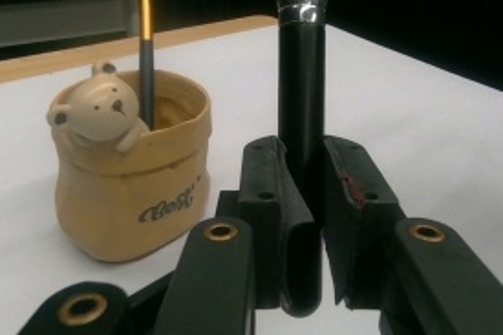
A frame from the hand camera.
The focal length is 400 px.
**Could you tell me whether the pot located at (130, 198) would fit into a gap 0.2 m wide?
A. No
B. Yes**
B

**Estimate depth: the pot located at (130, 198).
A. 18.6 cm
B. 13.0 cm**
A

